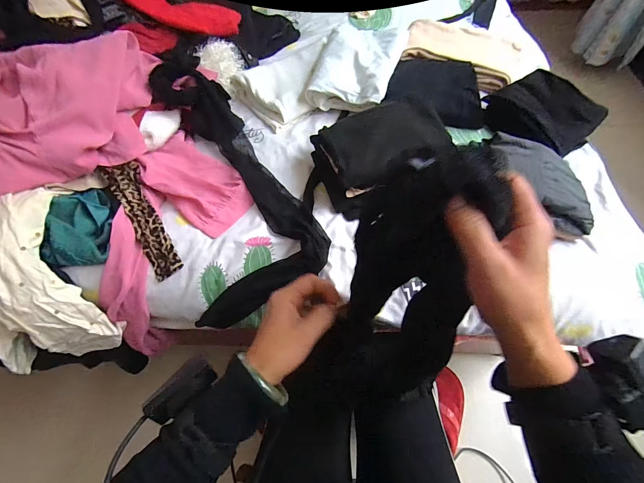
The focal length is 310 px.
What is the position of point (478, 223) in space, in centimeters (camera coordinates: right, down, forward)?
(10.9, -1.3, 21.9)

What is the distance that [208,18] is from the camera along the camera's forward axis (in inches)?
30.51

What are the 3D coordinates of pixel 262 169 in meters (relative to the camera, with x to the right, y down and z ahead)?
(-0.108, -0.131, 0.573)

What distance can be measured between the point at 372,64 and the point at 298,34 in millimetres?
336

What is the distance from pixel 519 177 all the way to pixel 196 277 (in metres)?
0.42

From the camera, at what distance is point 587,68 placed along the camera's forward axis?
1430 mm

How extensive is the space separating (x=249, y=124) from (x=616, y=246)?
0.66 m

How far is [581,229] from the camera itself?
439mm

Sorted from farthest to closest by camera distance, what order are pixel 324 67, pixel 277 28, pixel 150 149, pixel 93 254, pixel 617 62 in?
1. pixel 617 62
2. pixel 277 28
3. pixel 324 67
4. pixel 150 149
5. pixel 93 254

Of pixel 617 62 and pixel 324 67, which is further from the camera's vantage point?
pixel 617 62

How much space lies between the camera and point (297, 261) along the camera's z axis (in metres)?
0.45

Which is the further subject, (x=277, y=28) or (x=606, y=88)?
(x=606, y=88)

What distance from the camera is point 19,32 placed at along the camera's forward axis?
0.56m

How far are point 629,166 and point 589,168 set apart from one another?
1.29 metres

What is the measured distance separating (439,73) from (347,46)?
0.638 ft

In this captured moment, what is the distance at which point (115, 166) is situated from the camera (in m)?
0.54

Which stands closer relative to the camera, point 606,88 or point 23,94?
point 23,94

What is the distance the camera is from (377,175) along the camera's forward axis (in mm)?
455

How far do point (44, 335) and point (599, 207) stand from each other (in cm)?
88.4

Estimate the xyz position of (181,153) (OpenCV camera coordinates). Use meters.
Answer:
(-0.266, -0.167, 0.597)

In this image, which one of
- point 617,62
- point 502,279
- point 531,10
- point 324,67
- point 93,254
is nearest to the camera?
point 502,279

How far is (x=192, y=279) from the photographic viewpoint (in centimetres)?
47.6

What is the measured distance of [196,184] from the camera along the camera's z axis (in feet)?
1.78
